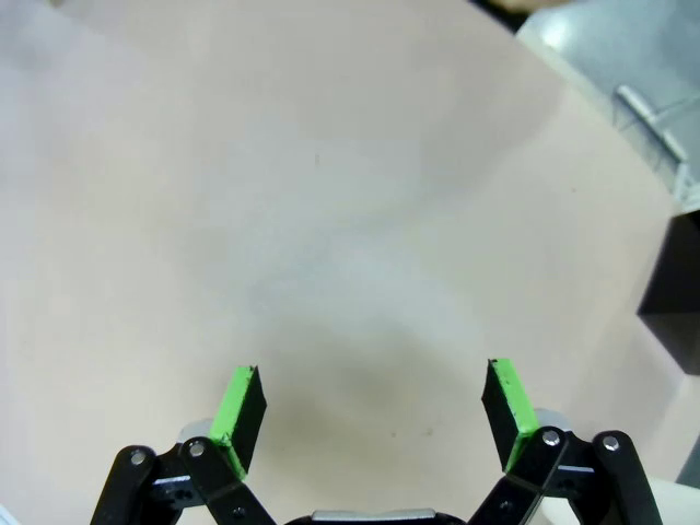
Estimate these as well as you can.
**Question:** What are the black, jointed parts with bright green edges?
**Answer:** The jaws of a gripper.

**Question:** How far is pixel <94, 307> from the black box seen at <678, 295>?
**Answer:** 43.7cm.

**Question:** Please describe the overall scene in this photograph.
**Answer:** The photograph looks down on a pale, largely bare surface with a curved edge. Two black gripper jaws with bright green edges reach in from the bottom of the frame. A dark, angular object stands at the right edge, and a greyish area with a metallic-looking bar is visible at the upper right.

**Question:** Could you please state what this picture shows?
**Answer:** The picture shows an open two-jawed gripper above a pale, mostly empty surface, with a dark angular object at the right edge.

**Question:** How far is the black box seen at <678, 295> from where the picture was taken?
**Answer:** 24.1cm.

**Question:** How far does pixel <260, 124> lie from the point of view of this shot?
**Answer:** 25.7cm.

